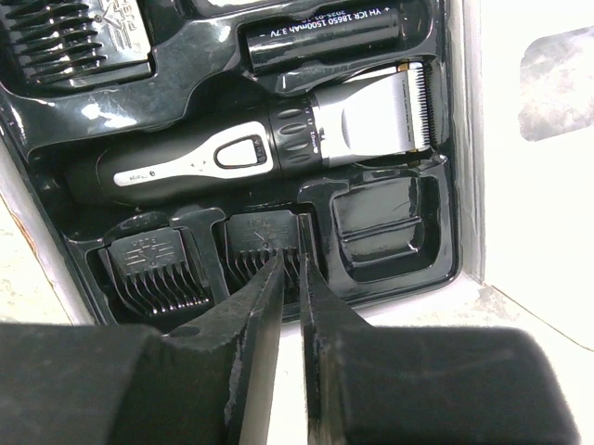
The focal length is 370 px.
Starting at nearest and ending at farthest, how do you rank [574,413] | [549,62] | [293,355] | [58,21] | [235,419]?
[235,419] → [58,21] → [549,62] → [293,355] → [574,413]

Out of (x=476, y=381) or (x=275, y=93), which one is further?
(x=275, y=93)

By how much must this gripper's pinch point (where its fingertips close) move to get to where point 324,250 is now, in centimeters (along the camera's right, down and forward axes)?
(1.6, -0.3, 3.8)

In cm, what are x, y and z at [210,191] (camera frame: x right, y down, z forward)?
(-4.5, -1.4, 17.6)

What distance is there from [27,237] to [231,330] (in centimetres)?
13.8

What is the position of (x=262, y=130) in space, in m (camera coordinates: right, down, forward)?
(-0.019, -0.041, 0.164)

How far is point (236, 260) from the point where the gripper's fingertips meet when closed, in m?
0.049

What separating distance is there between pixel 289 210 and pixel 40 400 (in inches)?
6.04

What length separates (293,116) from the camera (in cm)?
16.4

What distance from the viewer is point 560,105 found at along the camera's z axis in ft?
0.726

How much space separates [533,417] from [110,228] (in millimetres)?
186

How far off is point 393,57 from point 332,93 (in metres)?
0.030

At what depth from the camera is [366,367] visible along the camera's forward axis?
32mm

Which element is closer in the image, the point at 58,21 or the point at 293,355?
the point at 58,21

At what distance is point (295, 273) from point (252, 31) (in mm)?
115

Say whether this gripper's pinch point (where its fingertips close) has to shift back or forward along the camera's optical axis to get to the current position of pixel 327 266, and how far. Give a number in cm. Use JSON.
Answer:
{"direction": "forward", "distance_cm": 4.1}

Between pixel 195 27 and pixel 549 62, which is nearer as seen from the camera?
pixel 195 27

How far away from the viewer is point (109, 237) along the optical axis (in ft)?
0.575

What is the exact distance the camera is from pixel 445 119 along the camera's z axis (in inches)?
6.82

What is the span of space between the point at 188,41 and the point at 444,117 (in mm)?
119

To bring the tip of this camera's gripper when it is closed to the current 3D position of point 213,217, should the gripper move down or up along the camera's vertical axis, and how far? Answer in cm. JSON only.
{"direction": "up", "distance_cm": 2.0}

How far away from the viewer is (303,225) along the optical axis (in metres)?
0.184

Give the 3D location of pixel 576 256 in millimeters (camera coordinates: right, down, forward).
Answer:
(194, 25, 257)

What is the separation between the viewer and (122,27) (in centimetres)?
14.4

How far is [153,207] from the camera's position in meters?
0.180

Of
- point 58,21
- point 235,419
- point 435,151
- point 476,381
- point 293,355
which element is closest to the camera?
point 476,381

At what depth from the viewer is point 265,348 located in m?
0.102
